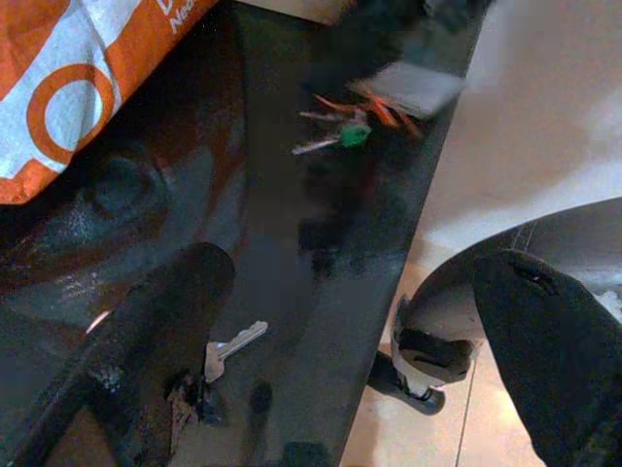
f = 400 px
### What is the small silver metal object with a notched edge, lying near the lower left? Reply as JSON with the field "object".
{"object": "key"}

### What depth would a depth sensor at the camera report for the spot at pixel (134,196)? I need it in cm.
23.3 centimeters from the camera.

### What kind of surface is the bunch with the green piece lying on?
A dark, shiny surface

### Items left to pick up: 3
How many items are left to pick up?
3 items

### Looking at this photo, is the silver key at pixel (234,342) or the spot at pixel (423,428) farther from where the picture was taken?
The spot at pixel (423,428) is farther.

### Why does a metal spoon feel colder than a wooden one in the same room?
Metal conducts heat away from your hand faster than wood does.

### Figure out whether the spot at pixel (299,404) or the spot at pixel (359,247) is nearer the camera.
It's the spot at pixel (299,404).

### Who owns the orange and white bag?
The photo can't show who owns the bag.

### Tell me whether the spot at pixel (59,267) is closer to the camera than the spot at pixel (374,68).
Yes

